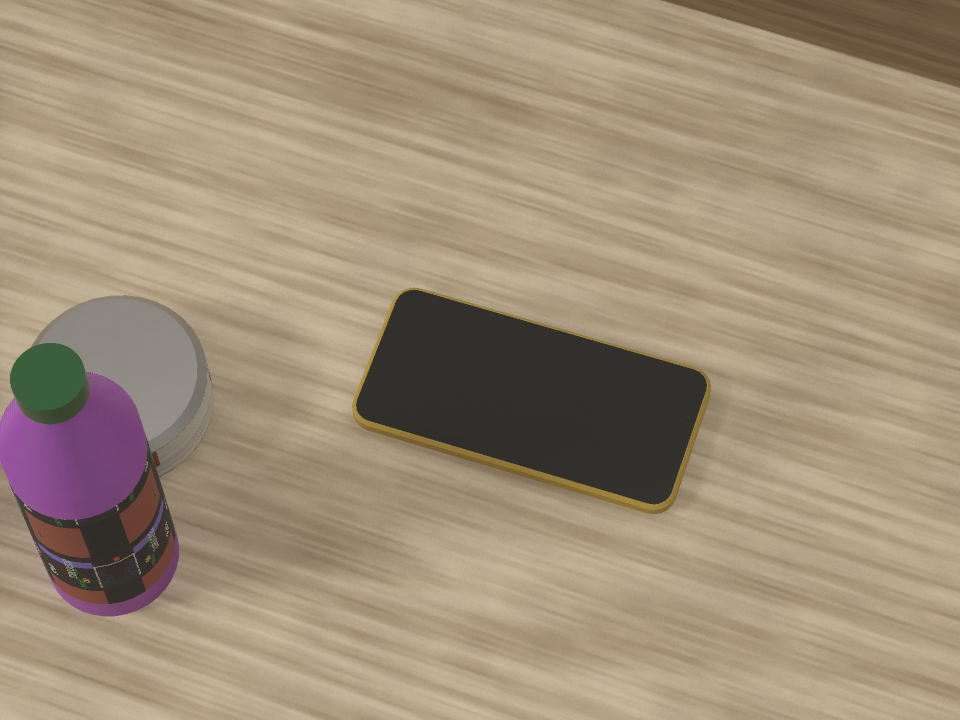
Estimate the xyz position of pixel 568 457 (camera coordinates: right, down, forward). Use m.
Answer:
(0.040, 0.044, 1.328)

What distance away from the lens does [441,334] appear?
4.456 feet

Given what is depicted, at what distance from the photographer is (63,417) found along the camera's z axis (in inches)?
45.71

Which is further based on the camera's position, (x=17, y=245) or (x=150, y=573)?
(x=17, y=245)

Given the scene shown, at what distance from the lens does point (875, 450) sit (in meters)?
1.334

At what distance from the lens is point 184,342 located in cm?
133.0

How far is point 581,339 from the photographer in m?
1.355

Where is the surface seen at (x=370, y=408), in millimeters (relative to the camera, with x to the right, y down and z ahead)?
(-50, 22, 1342)

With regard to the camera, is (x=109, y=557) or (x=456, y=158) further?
(x=456, y=158)

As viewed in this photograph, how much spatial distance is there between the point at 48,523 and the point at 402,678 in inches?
7.02

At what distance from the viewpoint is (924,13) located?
2.387 metres

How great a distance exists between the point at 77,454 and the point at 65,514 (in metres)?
0.037

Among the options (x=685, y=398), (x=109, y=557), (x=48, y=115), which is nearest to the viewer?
(x=109, y=557)

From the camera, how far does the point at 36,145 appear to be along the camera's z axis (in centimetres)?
142.1

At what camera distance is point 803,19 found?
238.8cm

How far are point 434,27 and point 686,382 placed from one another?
0.768 feet

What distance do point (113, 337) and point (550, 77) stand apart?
0.258m
